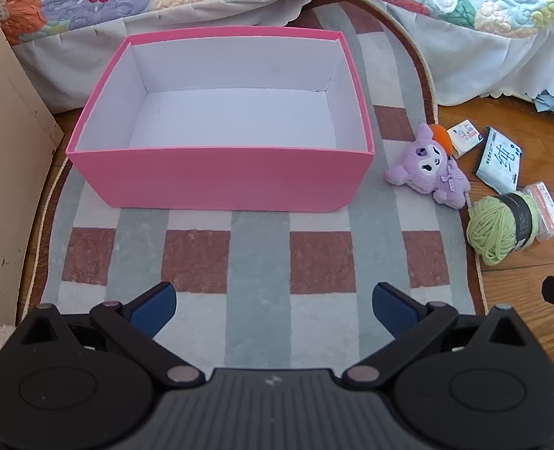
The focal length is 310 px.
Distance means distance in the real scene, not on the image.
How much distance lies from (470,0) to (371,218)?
34.8 cm

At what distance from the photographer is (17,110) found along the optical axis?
0.858ft

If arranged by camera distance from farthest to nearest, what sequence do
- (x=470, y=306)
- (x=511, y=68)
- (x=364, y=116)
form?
(x=511, y=68) > (x=470, y=306) > (x=364, y=116)

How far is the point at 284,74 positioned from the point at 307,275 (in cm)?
27.3

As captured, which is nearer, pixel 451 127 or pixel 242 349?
pixel 242 349

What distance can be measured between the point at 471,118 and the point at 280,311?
0.463m

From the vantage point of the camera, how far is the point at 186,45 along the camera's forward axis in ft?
1.112

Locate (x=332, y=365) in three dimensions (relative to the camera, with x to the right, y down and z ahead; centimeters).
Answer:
(5.5, 13.9, 27.7)

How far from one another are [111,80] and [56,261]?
0.229 meters

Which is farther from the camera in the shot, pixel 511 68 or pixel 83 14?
pixel 511 68

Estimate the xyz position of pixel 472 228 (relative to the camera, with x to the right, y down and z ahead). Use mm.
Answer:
(237, 6, 316)

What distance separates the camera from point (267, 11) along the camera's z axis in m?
0.401

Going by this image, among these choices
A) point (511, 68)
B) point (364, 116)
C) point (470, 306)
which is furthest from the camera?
point (511, 68)

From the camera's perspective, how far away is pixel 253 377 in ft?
0.186

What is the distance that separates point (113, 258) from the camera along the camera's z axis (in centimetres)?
30.7

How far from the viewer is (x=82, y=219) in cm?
32.3

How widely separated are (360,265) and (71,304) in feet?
1.070

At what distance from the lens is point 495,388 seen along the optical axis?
0.153 ft

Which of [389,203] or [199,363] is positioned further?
[389,203]

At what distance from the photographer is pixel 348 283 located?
31.2 cm

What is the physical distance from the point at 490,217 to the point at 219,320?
12.56 inches

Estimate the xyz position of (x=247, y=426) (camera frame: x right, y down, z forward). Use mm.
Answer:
(-5, 35, 45)

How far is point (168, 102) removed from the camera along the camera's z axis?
40.1 centimetres
